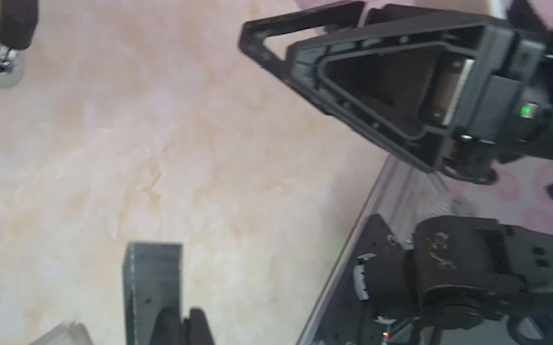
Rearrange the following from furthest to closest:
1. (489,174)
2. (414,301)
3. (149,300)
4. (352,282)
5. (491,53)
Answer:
1. (352,282)
2. (414,301)
3. (489,174)
4. (491,53)
5. (149,300)

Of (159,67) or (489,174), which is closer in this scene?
(489,174)

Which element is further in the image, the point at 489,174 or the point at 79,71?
the point at 79,71

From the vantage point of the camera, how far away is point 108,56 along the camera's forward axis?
36.2 centimetres

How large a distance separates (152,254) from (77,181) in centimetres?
25.6

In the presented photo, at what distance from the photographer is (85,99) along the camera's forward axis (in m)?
0.332

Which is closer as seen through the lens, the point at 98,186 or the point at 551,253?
the point at 98,186

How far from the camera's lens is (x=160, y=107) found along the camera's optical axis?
394 millimetres

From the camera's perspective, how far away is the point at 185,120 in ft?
1.353

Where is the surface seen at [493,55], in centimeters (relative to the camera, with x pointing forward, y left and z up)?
(18.7, -8.7, 4.7)

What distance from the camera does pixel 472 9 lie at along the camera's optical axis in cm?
21.7

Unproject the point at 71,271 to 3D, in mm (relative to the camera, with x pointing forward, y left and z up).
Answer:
(288, 154, -70)

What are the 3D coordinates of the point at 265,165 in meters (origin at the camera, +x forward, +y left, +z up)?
(0.483, 0.017, 0.009)

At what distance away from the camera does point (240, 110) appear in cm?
47.9

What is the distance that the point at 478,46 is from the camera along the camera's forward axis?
0.183 m

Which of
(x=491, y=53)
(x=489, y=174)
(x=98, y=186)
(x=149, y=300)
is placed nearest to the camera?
(x=149, y=300)

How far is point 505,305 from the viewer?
0.414 m

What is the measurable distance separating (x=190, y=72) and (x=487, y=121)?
312mm

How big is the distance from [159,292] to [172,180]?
0.297m

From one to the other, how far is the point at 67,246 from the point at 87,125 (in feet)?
0.326

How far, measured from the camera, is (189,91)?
430 millimetres

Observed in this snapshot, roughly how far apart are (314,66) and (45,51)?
0.875 ft

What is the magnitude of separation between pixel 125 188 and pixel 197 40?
0.210m
